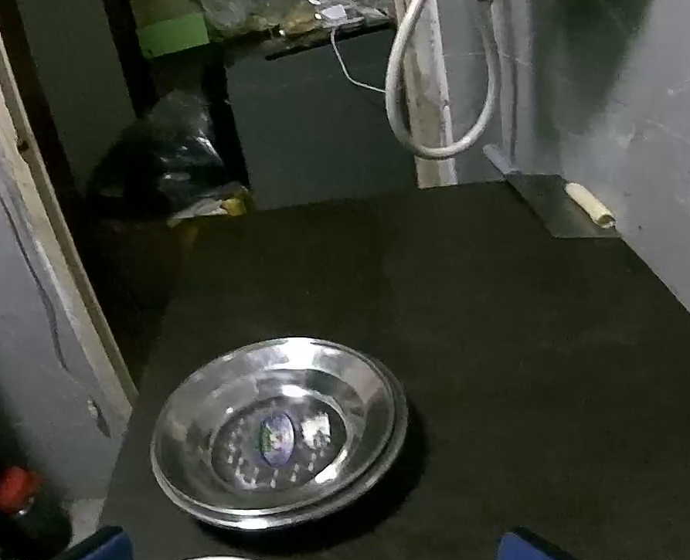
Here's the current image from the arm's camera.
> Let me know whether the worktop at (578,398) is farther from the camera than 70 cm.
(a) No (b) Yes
a
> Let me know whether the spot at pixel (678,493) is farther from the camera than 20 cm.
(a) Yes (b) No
a
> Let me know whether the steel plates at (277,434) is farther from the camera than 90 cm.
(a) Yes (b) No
b
